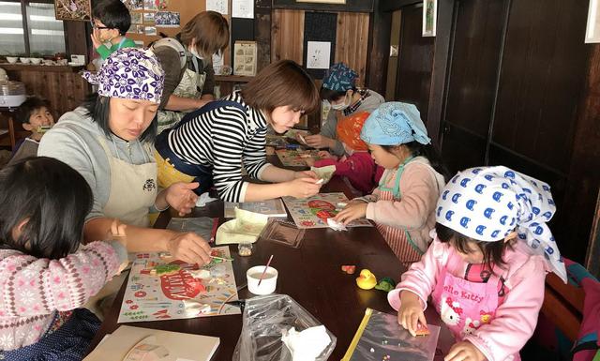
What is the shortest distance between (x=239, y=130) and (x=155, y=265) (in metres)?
0.77

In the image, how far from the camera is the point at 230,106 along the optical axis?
85.0 inches

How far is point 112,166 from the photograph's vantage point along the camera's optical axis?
72.7 inches

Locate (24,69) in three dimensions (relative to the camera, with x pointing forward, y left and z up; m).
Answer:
(6.22, 3.55, 1.43)

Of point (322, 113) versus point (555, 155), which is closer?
point (555, 155)

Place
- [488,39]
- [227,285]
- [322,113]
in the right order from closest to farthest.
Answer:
[227,285]
[488,39]
[322,113]

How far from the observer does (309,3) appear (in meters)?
5.28

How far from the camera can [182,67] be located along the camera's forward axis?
11.2ft

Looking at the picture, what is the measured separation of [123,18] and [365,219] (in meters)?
2.29

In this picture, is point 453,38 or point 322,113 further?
point 322,113

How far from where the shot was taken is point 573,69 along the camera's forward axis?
2287 mm

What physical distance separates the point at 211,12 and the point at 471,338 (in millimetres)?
2821

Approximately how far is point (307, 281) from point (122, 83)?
96 centimetres

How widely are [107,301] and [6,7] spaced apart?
601 cm

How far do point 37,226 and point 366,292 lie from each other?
0.96 meters

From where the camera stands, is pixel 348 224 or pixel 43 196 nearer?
pixel 43 196

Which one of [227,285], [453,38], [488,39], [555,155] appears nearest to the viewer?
[227,285]

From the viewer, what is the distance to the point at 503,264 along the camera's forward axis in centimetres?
147

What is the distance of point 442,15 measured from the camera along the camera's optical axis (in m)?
3.91

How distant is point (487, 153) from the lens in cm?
326

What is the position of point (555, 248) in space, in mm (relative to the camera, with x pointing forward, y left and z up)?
(1399, -742, -196)

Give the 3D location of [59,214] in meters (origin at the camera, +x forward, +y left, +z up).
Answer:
(1.30, 0.65, -0.09)

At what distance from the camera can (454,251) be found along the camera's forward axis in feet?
5.24
